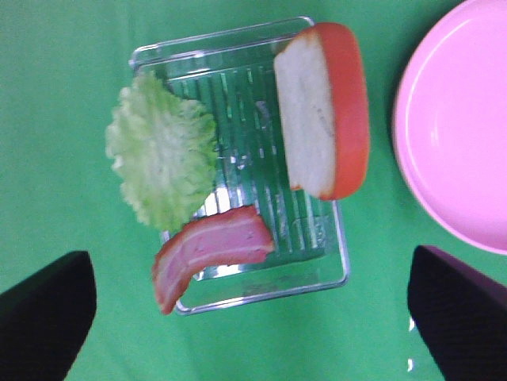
1. The lettuce at [162, 159] is on the left or the right of the end effector?
left
2. how far ahead along the gripper direction is the lettuce at [162, 159]
approximately 18.0 cm
